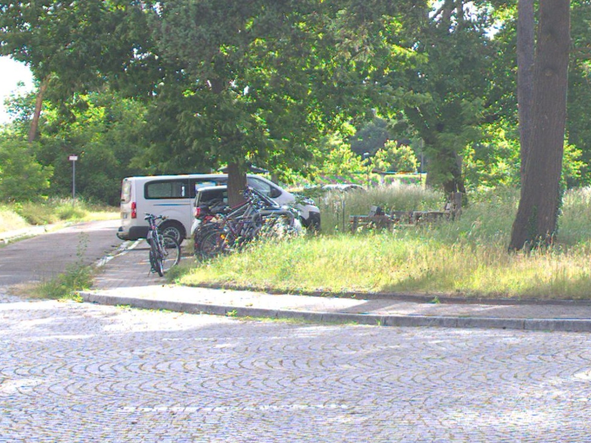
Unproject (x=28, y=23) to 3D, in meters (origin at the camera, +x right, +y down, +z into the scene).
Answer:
(-5.45, -4.02, 42.08)

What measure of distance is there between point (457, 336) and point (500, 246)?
447 inches

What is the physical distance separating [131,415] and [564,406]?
9.48 feet

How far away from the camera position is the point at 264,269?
29.8m

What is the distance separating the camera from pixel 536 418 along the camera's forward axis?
13.1 metres

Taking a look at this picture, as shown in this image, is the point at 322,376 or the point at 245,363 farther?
the point at 245,363

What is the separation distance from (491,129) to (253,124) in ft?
69.1

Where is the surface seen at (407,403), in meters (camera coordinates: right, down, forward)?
(0.76, 1.24, 13.96)

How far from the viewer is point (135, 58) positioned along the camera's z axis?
142 feet

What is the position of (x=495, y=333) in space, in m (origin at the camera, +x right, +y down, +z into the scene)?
(2.02, 1.13, 20.65)

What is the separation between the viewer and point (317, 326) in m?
22.4

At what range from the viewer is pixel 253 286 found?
28.0 m

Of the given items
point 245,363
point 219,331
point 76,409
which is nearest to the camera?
point 76,409

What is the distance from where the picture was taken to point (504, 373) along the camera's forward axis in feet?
51.8

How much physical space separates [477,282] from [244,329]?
4865mm

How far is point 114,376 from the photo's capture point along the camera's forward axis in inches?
633

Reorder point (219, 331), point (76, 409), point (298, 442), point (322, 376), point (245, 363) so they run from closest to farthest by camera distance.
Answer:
point (298, 442) → point (76, 409) → point (322, 376) → point (245, 363) → point (219, 331)

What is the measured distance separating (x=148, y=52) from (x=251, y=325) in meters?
22.4

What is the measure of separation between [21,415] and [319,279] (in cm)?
1402

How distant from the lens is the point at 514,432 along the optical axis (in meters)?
12.4

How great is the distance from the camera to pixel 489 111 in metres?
62.8

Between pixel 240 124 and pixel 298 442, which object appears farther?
pixel 240 124

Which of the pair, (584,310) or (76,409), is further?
(584,310)
